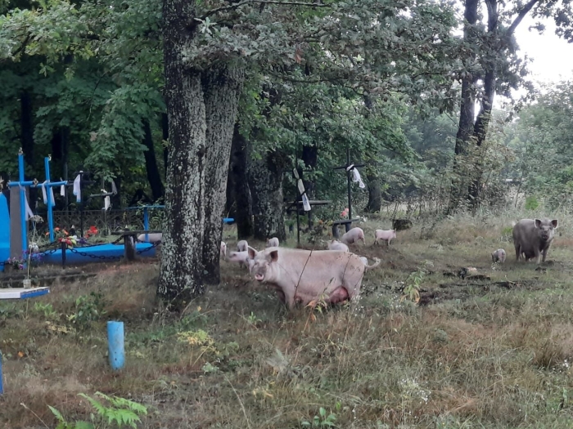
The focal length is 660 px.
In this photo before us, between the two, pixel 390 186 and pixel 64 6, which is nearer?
pixel 64 6

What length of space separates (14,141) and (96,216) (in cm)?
473

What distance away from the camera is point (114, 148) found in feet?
62.7

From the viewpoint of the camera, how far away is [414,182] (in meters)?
26.8

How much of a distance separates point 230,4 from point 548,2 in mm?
19196

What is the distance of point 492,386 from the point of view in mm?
5949

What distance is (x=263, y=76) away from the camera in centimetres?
1045

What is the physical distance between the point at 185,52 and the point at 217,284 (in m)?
3.60

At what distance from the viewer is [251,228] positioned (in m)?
15.3

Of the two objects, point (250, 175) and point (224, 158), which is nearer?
point (224, 158)

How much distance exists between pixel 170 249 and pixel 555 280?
265 inches

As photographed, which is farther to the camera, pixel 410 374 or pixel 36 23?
pixel 36 23

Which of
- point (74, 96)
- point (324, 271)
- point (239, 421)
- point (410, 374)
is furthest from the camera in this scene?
point (74, 96)

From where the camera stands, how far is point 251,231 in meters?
15.2

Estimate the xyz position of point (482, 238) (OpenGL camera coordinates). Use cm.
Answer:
(534, -65, -1797)

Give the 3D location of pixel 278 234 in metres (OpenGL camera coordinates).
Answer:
(-0.18, -0.44, -14.88)

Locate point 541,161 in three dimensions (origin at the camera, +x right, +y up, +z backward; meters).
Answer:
(10.23, 2.13, -26.47)

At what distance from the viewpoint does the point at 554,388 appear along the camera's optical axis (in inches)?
236

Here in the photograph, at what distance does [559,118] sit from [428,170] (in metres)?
12.4

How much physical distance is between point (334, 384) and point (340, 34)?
4.46 metres

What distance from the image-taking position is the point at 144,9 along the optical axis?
32.0 ft

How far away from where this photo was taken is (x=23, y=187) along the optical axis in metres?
13.0

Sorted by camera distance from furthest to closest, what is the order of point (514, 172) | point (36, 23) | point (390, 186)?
point (390, 186)
point (514, 172)
point (36, 23)
